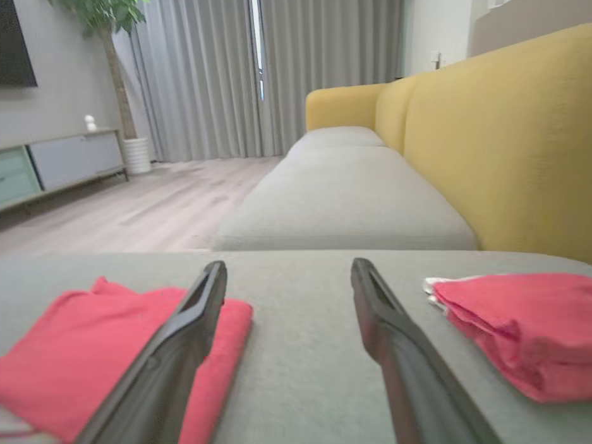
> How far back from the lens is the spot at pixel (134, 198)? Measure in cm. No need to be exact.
I'd say 237 centimetres.
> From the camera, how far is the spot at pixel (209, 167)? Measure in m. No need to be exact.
That's 3.38 metres.
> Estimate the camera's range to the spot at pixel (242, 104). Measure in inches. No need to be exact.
It's about 144 inches away.
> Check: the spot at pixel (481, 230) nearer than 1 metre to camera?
yes
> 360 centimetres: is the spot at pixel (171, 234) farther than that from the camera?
no
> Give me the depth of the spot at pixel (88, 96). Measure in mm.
Roughly 2946 millimetres.
